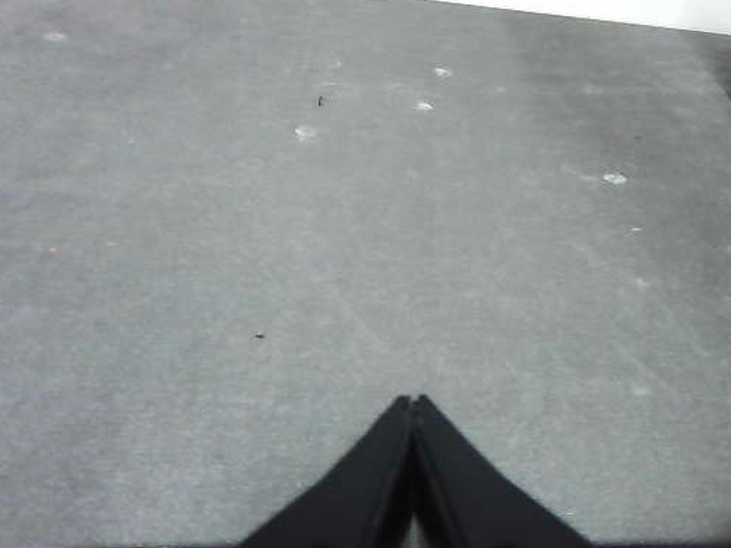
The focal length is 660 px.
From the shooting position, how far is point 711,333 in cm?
31.7

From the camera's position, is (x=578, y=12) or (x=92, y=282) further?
(x=578, y=12)

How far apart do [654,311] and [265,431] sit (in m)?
0.20

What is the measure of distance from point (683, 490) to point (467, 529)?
205mm

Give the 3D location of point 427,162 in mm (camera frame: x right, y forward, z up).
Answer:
(40, 430, 72)

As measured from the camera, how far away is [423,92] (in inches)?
20.34

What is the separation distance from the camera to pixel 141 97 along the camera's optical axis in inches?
18.35

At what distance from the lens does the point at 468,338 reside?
0.30m

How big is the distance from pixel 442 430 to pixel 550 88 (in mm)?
493

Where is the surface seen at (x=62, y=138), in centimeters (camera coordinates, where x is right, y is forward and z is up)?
(-18.1, 41.4, 8.1)

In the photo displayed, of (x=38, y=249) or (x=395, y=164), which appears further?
(x=395, y=164)

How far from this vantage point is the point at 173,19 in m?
0.59

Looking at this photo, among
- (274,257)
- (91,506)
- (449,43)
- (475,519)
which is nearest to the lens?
(475,519)

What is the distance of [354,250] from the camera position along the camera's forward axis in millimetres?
349

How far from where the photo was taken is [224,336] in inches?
11.58

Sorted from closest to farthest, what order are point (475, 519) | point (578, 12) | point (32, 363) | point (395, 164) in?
1. point (475, 519)
2. point (32, 363)
3. point (395, 164)
4. point (578, 12)

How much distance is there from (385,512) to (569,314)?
0.25 meters

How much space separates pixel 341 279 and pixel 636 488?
0.16 m

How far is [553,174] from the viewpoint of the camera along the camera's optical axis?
43.1 centimetres

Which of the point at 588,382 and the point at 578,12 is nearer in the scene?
the point at 588,382

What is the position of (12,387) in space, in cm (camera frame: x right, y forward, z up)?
(-13.5, 26.5, -4.4)

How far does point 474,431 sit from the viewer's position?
0.26 meters

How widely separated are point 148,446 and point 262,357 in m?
0.06
